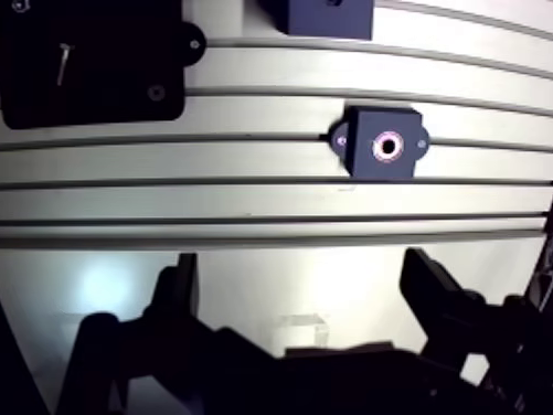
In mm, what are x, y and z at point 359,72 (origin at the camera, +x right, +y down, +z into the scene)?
(89, -141, 423)

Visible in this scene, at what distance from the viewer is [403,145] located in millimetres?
441

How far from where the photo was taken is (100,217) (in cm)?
46.3

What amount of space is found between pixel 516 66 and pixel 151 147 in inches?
17.57

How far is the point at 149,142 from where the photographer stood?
1.420 ft

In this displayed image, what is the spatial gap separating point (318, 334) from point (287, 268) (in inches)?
5.03

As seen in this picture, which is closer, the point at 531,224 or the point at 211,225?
the point at 211,225

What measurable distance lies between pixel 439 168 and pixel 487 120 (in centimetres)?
8.7

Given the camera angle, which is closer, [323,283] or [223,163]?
[223,163]

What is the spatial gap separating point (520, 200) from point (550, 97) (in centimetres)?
14.9

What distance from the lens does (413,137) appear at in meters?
0.439

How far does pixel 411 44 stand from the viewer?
0.415 metres

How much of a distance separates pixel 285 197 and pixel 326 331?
215 millimetres

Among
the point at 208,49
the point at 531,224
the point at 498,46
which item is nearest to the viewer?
the point at 208,49

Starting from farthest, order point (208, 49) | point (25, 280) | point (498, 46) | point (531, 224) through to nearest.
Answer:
point (531, 224), point (25, 280), point (498, 46), point (208, 49)

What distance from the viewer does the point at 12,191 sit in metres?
0.433

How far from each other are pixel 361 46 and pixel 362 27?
8.2 cm

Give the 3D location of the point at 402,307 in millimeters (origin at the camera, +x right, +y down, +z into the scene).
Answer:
(181, 140, 572)

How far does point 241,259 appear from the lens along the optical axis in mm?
499

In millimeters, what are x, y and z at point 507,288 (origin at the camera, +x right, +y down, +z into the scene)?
(365, 124, 586)

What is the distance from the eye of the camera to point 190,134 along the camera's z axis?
1.434 ft

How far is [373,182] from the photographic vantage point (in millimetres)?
487

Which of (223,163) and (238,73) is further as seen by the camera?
(223,163)
